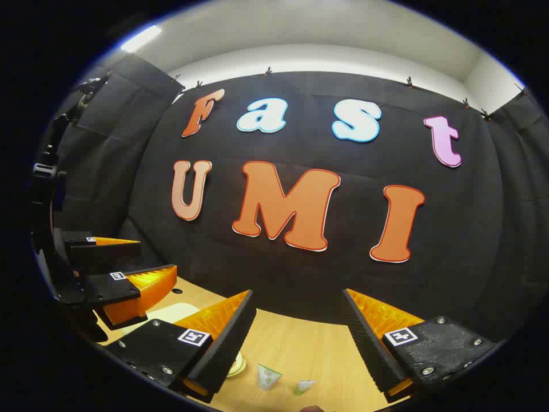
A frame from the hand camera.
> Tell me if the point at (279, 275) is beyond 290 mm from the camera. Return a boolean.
True
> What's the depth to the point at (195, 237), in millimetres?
731 mm
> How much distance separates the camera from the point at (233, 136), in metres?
0.704 m
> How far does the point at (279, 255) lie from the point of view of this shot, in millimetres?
600 mm
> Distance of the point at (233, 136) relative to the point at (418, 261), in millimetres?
849 mm
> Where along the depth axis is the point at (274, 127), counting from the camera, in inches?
25.6 in
